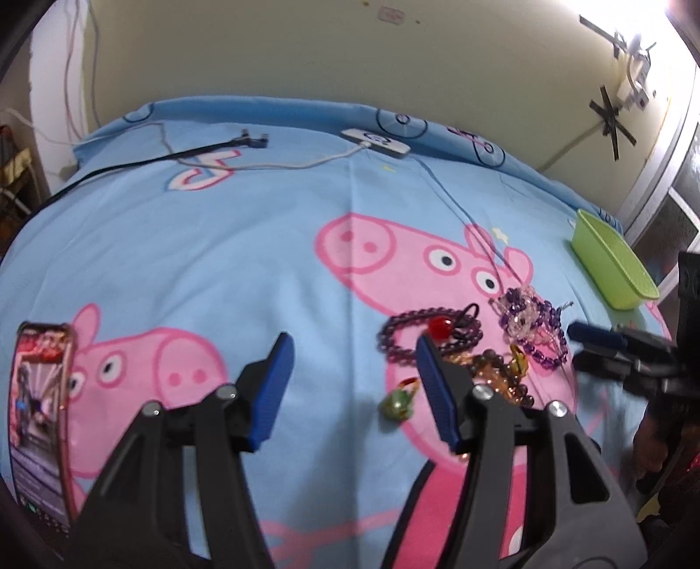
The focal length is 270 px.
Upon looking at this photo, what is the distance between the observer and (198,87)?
0.297 m

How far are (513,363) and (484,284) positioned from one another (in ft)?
0.245

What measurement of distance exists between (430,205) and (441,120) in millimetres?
216

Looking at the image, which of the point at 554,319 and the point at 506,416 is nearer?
the point at 506,416

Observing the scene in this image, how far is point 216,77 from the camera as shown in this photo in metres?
0.292

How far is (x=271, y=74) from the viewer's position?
0.999 feet

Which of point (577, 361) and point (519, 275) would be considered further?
point (519, 275)

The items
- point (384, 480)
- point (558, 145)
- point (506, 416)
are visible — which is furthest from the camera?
point (558, 145)

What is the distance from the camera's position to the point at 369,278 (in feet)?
0.610

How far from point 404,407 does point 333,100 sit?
1.336ft

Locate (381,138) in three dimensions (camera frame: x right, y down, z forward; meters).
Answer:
(0.041, -0.202, 0.356)

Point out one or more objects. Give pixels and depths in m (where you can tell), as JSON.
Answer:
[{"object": "bedsheet", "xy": [218, 245], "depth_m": 0.175}, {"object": "green tray", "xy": [612, 266]}]

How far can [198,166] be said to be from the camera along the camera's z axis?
24.4cm

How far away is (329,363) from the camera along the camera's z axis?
13.9 centimetres

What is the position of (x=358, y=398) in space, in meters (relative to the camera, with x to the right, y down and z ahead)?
(0.002, 0.063, 0.129)

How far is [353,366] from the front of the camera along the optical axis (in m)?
0.141

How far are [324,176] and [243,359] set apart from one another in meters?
0.202

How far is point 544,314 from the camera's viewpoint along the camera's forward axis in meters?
0.191
